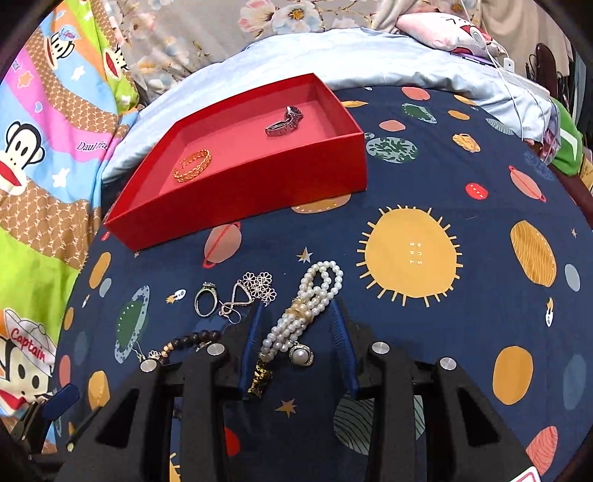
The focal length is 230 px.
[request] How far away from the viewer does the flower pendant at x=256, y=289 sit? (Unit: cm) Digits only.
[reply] 14.4
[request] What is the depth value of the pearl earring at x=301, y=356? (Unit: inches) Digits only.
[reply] 4.4
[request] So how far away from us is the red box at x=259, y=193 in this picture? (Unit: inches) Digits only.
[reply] 6.4
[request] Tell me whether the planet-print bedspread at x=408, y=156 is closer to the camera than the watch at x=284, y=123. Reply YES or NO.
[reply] YES
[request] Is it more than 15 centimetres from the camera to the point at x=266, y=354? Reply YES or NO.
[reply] NO
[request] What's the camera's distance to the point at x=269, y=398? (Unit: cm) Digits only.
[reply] 10.6
